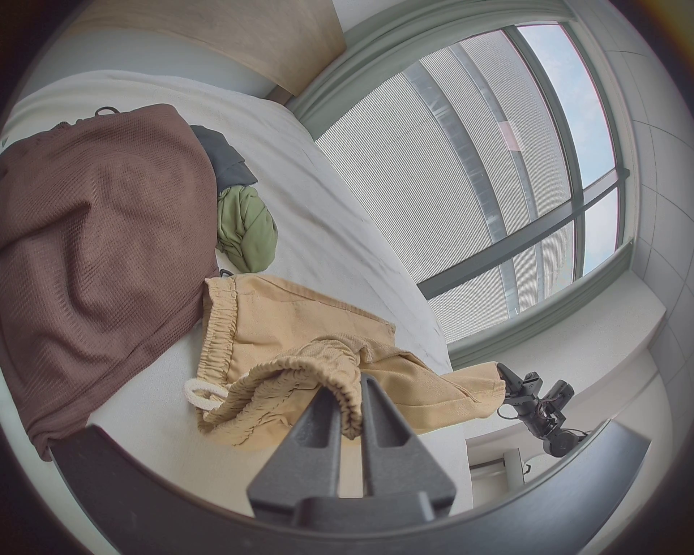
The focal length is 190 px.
Give me the depth of point <178, 298>.
12.8 centimetres

Given point <225, 335> and point <479, 349>, return the one farther from the camera.
point <479, 349>

Give the depth of point <471, 322> relative to the camera.
154.0 centimetres

How far is point <174, 261> from me, looking through this camera?
12.6 centimetres

how far away is point <397, 277> from the camera in this shot
93.0 centimetres

What depth would a depth sensor at the camera report for point <460, 351>?
160.3 centimetres

Compute the norm of the vector from point <178, 298> to point <397, 277>.
89.8 centimetres

Based on this photo, what's the distance between point <225, 335> and point <460, 351>?
201.9 centimetres

